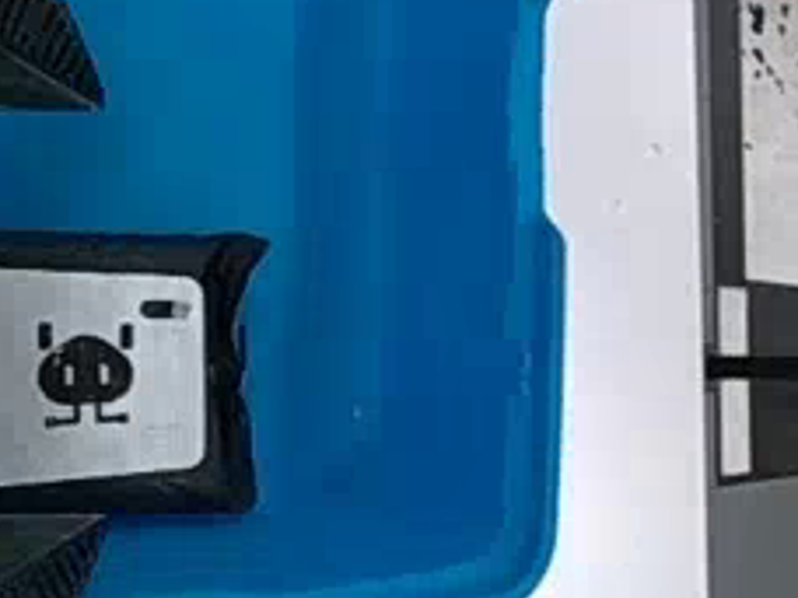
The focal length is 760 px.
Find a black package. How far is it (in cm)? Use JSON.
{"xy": [12, 365], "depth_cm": 19.8}
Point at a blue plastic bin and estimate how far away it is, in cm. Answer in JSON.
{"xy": [316, 22], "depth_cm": 28.3}
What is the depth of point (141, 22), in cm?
24.8
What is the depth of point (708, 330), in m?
1.63
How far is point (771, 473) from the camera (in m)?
1.69
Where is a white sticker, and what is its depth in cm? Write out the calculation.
Pixel: (78, 344)
Edge pixels: (77, 274), (77, 477)
Span in pixels = 477 - 274 = 203 px
Real span ≈ 5.6 cm
Depth = focal length * real span / span in pixels = 760 * 5.6 / 203 = 21.0 cm
